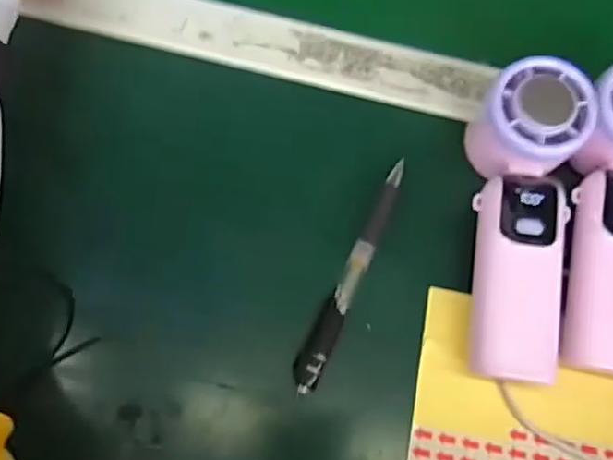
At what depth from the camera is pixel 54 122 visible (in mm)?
392

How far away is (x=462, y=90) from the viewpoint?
37.8 centimetres

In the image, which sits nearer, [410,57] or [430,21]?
[410,57]

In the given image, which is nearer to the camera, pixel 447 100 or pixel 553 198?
pixel 553 198

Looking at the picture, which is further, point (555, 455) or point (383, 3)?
point (383, 3)

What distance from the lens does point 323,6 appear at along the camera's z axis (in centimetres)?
62.7

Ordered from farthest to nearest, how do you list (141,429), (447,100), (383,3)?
(383,3)
(447,100)
(141,429)

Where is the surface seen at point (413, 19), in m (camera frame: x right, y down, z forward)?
(0.109, -0.214, 0.632)

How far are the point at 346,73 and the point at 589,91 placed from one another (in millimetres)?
138

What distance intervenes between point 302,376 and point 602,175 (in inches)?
7.51

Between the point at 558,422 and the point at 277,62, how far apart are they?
0.31m

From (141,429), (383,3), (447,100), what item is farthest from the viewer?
(383,3)

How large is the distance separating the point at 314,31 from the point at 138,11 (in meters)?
0.11

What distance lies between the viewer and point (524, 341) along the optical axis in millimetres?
306

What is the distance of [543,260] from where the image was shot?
315mm

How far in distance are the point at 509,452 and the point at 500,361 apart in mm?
49

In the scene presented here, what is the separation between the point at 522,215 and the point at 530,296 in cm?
4.1

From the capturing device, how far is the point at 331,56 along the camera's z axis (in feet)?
1.26

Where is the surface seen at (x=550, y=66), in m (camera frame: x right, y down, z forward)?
(0.127, -0.085, 0.324)

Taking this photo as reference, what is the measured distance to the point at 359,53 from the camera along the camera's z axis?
1.263 feet

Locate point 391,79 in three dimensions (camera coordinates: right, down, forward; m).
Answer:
(0.053, -0.092, 0.382)

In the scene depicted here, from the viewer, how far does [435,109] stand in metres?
0.38

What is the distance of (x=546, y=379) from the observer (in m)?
0.30
